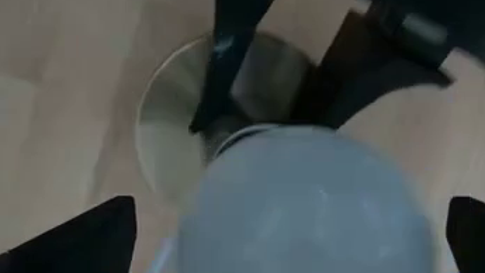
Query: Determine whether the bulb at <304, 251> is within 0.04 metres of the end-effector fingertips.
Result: yes
